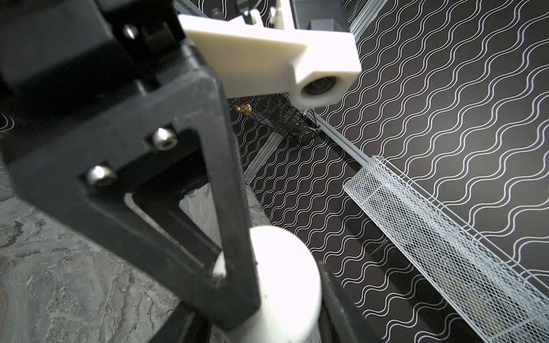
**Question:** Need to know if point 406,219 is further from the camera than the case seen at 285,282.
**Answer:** yes

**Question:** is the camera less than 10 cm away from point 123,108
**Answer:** yes

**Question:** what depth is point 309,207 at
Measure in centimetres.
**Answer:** about 70.5 cm

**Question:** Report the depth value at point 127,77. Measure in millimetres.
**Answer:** about 60 mm

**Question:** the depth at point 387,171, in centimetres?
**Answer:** about 44.1 cm

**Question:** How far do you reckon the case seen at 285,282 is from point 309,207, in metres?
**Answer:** about 0.653 m

